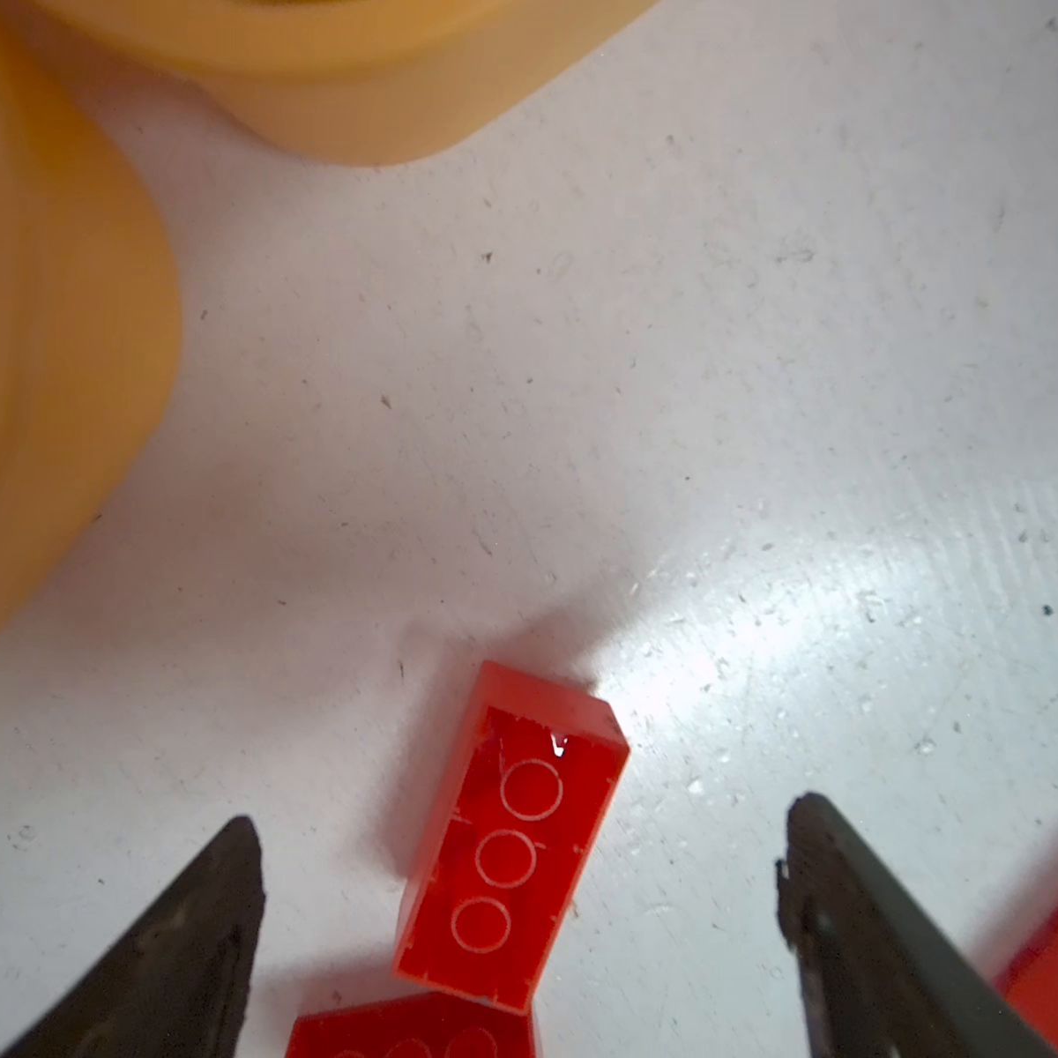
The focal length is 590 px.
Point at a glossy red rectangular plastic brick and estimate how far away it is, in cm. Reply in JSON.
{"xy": [543, 747], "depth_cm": 12.3}
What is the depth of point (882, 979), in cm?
6.8
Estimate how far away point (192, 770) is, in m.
0.15
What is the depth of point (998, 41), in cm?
11.9
